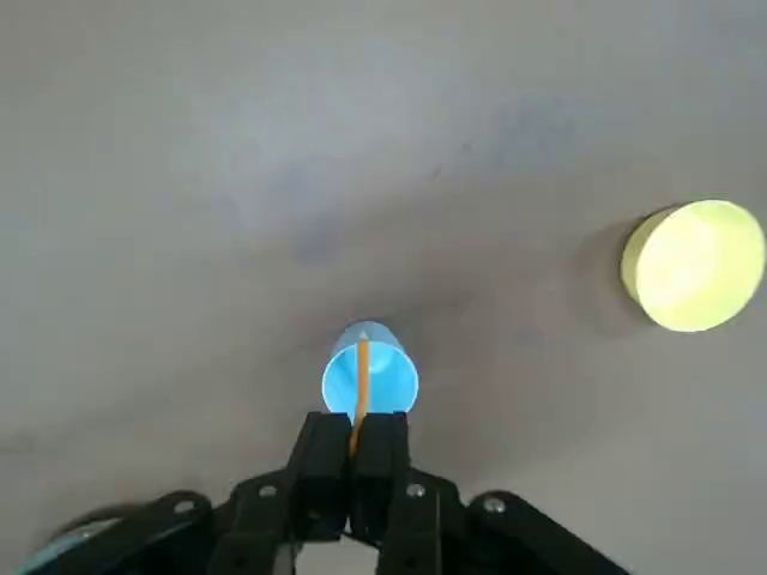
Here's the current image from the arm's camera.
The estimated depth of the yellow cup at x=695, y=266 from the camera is 44.8 cm.
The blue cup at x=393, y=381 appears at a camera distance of 41.6 cm.
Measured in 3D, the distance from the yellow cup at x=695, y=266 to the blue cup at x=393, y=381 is 31.5 cm.
